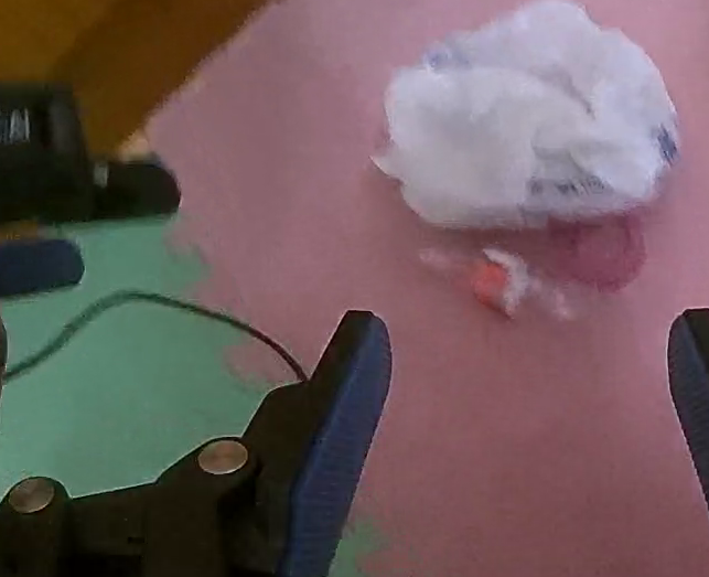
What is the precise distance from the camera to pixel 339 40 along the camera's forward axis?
18.79 inches

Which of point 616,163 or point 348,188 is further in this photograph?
point 348,188

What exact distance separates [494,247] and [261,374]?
0.542 feet

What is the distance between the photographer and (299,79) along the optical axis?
483 millimetres

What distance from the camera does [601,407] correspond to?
1.047 ft

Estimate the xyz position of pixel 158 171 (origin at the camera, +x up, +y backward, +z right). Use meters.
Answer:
(0.034, -0.210, -0.064)

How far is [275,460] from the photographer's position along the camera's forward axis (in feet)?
0.287

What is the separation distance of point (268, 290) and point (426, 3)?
22.6cm

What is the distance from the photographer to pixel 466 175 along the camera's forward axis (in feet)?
1.107

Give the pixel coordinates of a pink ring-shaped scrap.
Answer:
[604, 255]

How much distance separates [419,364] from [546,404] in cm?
7.4

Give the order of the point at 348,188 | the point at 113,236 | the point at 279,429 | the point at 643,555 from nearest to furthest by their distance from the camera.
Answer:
the point at 279,429 < the point at 643,555 < the point at 348,188 < the point at 113,236

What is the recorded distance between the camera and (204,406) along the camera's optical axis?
0.439m

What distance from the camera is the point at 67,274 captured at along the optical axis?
0.240m

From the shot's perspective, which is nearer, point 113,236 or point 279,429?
point 279,429

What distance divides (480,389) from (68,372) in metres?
0.341

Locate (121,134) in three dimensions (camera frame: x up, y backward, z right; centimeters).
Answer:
(12.2, -55.9, -20.7)

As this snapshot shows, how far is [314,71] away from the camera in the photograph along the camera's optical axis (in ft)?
1.570
